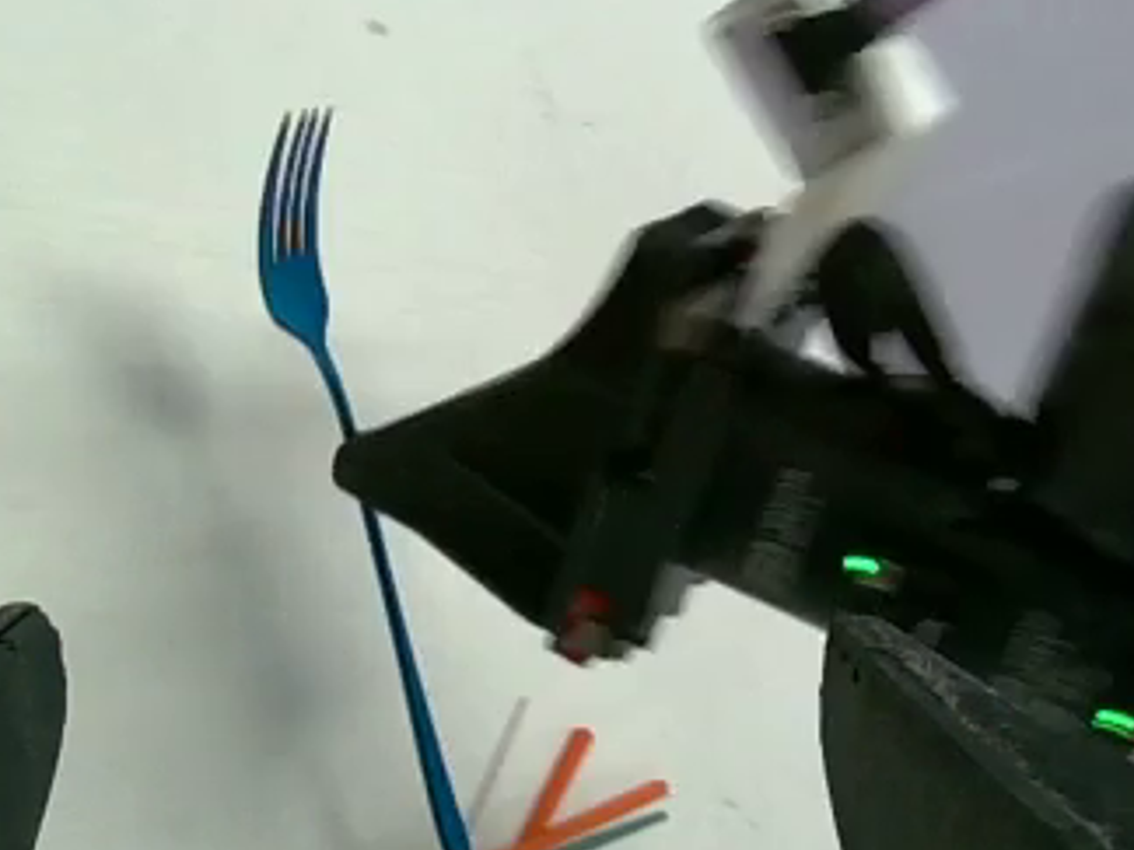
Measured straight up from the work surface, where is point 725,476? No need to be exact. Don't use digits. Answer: eighteen centimetres
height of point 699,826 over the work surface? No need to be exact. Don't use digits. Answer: zero centimetres
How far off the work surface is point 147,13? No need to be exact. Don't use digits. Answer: zero centimetres
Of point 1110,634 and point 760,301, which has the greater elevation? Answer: point 1110,634
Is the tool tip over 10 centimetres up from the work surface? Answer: yes
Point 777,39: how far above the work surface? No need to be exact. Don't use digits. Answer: twenty-two centimetres
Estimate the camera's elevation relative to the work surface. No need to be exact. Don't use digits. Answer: thirty-two centimetres
